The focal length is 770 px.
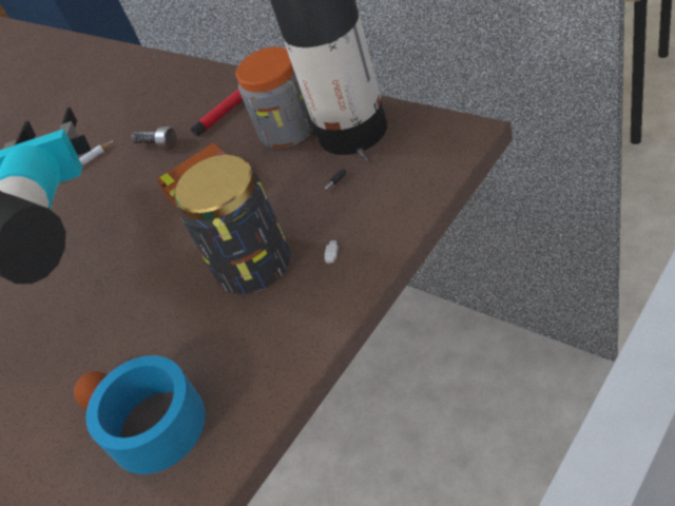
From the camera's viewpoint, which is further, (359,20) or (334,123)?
(334,123)

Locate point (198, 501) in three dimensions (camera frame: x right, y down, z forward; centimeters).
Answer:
(-12.2, 21.8, 66.8)

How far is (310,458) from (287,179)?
3.050 feet

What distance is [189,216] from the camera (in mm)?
741

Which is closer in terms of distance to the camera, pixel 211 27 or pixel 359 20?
pixel 359 20

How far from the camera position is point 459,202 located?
85.1 cm

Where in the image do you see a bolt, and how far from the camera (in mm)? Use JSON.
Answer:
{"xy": [160, 138], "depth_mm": 1012}

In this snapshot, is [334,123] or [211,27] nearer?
[334,123]

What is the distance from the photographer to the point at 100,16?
91.78 inches

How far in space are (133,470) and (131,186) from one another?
1.400 ft

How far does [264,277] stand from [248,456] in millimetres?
195

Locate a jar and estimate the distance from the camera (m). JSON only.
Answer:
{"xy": [274, 98], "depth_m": 0.908}

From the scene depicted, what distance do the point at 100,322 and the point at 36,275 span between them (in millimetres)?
153

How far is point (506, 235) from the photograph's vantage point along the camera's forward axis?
61.18 inches

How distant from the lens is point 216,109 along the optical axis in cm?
104.2

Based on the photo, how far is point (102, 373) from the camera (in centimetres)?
75.2

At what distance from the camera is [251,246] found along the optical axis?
0.766m

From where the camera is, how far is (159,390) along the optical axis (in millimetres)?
755

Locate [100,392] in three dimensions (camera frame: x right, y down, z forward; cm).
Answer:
(-22.4, 13.2, 71.4)
